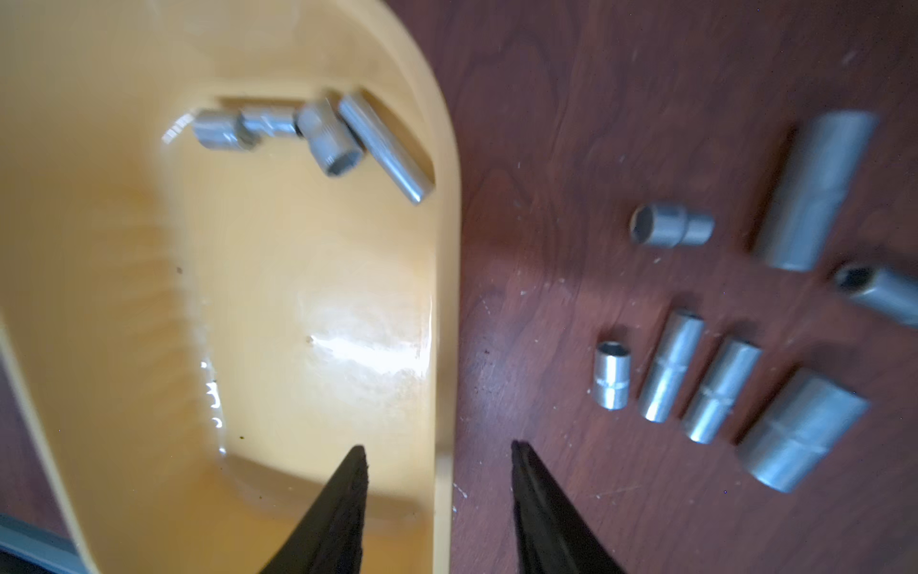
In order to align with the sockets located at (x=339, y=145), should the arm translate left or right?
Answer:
Left.
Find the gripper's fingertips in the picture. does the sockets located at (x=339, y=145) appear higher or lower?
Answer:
Higher.
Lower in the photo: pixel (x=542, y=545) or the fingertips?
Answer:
Pixel (x=542, y=545).
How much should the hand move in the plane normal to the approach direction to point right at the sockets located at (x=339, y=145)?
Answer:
4.3 cm to the left, 7.6 cm up.
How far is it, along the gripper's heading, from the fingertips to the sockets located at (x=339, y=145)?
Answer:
Approximately 7.1 cm.
